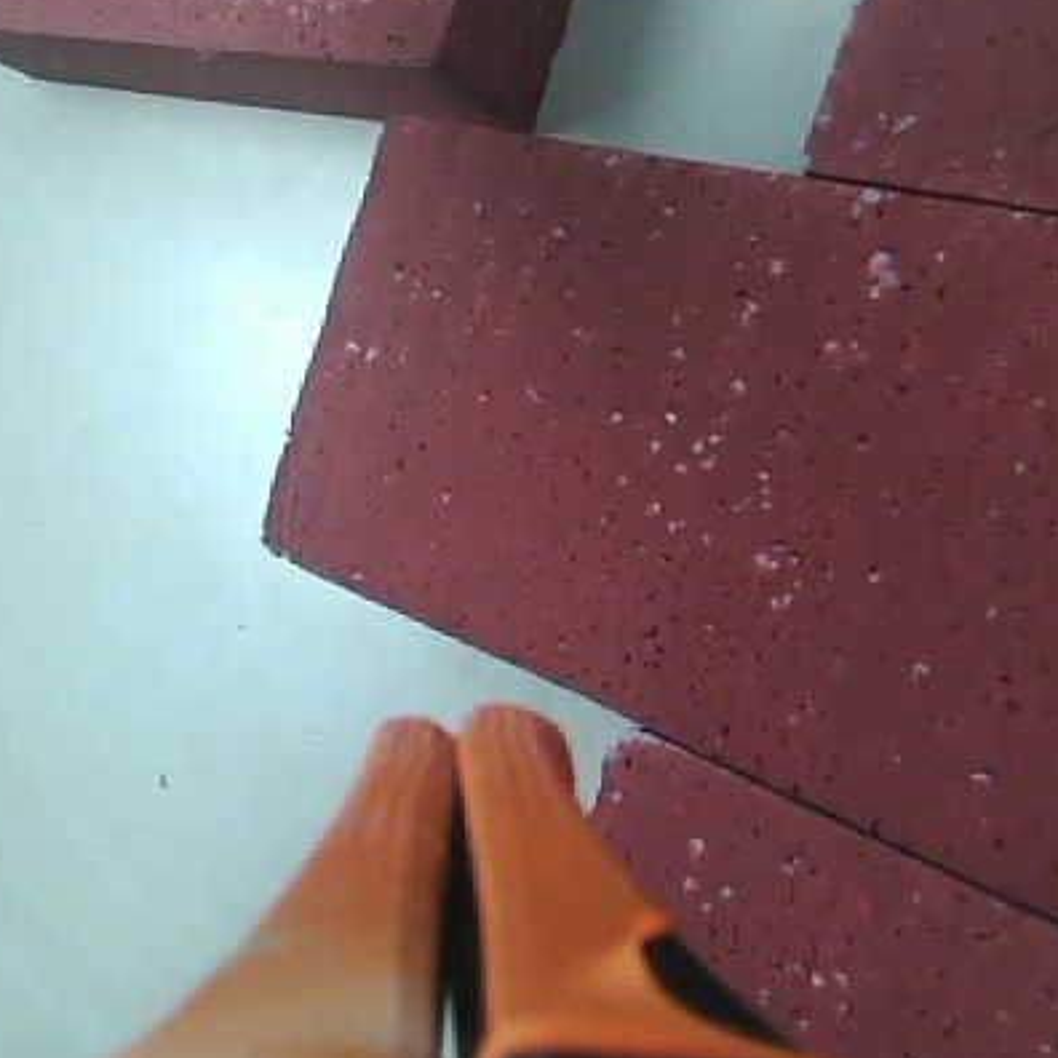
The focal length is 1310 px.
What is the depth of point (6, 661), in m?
0.462
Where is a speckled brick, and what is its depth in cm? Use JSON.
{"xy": [920, 503], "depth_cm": 24.7}
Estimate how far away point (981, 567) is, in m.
0.239
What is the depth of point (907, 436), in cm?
25.0
